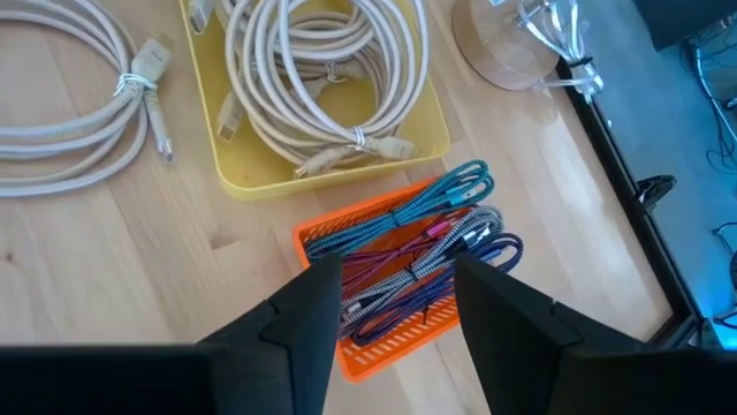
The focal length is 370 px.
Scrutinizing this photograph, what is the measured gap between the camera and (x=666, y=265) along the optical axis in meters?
0.476

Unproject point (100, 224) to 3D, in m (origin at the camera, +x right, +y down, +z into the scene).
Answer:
(-0.187, 0.013, 0.260)

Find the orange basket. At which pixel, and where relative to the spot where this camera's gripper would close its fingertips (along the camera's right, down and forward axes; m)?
(396,345), offset (0.012, 0.084, 0.165)

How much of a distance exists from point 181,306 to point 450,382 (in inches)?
9.41

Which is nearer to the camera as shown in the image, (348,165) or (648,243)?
(348,165)

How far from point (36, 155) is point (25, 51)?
78mm

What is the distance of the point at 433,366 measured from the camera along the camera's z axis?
33.6cm

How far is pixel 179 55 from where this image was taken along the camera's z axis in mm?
306

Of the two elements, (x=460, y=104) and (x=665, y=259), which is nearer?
(x=460, y=104)

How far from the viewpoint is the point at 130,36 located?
29.4 centimetres

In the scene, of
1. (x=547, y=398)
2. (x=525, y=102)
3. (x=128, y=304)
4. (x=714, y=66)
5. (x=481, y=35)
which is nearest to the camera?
(x=547, y=398)

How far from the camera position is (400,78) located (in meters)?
0.311

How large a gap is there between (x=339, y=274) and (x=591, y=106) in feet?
1.667

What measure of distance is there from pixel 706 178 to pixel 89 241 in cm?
296.2

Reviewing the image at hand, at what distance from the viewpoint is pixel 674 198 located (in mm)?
2034

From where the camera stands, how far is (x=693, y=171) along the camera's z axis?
7.112 ft

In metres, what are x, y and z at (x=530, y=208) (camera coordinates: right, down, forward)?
(0.187, 0.003, 0.424)

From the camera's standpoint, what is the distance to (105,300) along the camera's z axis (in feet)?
0.827
